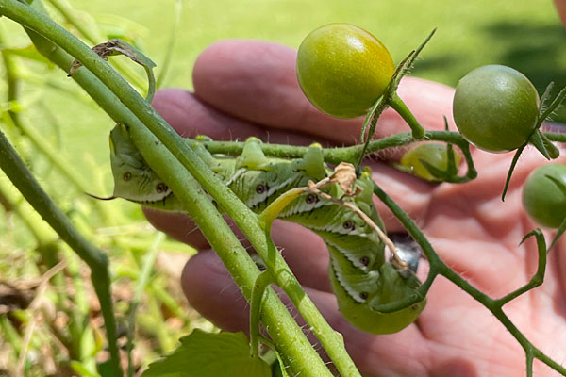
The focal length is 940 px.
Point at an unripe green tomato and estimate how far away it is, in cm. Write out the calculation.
Pixel: (343, 69)
Edges: (301, 43), (382, 93)
Size in pixels = √((382 - 301)² + (93 - 43)²) = 95 px
True size ≈ 2.0 cm
Distance from the camera = focal length × true size / size in pixels = 940 × 2.0 / 95 = 19.8 cm
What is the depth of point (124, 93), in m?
0.192
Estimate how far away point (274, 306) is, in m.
0.184
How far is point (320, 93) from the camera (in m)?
0.200
